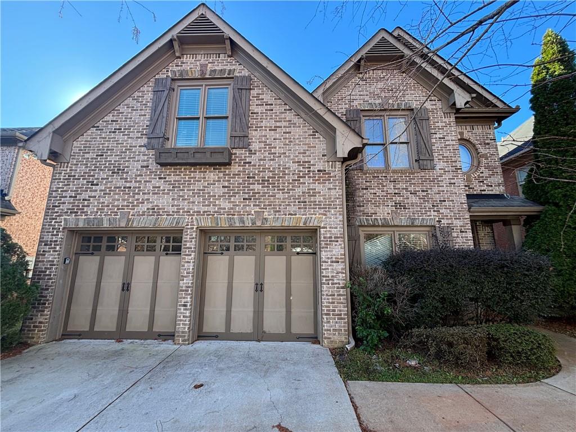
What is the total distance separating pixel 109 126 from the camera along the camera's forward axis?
6.60 meters

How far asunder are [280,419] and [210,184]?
4744 millimetres

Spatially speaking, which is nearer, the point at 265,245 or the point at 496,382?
the point at 496,382

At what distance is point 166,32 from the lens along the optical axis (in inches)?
268

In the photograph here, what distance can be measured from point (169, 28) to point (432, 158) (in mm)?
7907

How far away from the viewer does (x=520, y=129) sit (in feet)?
51.1

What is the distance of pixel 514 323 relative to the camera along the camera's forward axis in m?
4.90

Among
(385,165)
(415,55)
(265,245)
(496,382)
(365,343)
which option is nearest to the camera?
(415,55)

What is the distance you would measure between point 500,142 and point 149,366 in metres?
6.76

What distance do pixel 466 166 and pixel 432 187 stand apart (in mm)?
2453

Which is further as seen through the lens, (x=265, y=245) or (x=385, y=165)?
(x=385, y=165)

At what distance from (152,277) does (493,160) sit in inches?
415

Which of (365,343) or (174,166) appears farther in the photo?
(174,166)

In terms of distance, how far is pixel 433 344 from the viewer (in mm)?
4504

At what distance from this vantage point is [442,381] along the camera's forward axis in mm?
3943

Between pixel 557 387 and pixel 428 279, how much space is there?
216 centimetres

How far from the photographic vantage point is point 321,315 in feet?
18.1

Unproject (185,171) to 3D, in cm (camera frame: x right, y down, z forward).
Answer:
(-245, -108, 625)

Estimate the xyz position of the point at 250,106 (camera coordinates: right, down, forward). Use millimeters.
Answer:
(-951, -2782, 6605)

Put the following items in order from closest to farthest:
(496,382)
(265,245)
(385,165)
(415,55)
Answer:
1. (415,55)
2. (496,382)
3. (265,245)
4. (385,165)

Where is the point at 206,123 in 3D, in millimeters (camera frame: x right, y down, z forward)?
(-2111, -2403, 6746)

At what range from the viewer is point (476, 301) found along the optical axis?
16.6 ft

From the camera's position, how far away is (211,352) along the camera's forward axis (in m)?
5.03
